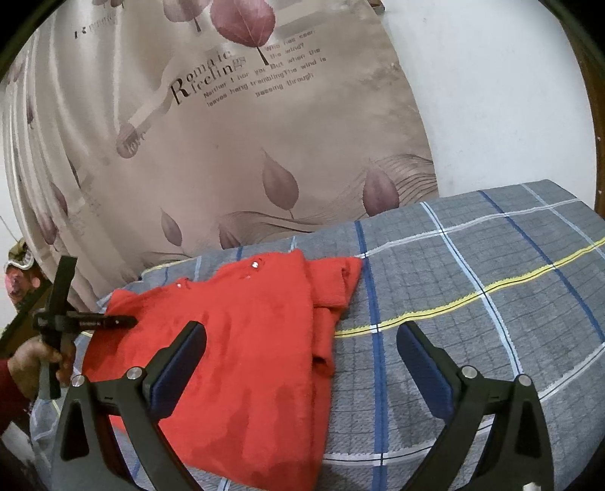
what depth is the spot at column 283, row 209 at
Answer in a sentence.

The camera is separated from the spot at column 283, row 209 by 368 mm.

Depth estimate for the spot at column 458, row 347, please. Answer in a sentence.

The image puts the spot at column 458, row 347 at a depth of 135 mm.

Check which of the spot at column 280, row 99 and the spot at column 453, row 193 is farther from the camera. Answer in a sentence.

Comparing how far the spot at column 280, row 99 and the spot at column 453, row 193 are from the camera, the farther is the spot at column 453, row 193.

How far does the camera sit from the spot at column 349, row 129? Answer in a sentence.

The camera is separated from the spot at column 349, row 129 by 283 mm.

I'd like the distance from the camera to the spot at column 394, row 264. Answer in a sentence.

The distance from the camera to the spot at column 394, row 264 is 245 mm.

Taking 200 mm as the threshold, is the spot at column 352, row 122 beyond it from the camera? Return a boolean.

True

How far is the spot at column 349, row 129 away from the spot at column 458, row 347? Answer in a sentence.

The vector from the spot at column 349, row 129 to the spot at column 458, row 347 has a length of 288 mm.

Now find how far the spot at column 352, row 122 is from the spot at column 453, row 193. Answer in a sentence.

A straight line from the spot at column 453, row 193 to the spot at column 352, row 122 would be 192 mm long.

